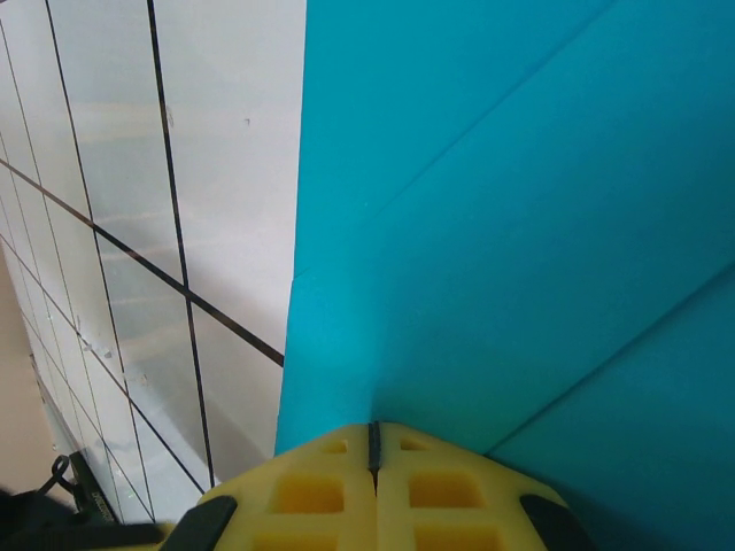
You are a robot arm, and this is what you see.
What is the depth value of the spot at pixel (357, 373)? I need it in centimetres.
I'd say 9.6 centimetres.

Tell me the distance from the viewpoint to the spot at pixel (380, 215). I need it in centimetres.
7.9 centimetres from the camera.

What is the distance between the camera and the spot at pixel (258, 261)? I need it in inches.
Somewhere near 4.4 inches.

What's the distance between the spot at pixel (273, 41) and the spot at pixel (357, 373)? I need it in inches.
My estimate is 2.7 inches.

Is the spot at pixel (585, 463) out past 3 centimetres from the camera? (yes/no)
Yes

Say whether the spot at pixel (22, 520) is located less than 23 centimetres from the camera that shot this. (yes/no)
Yes

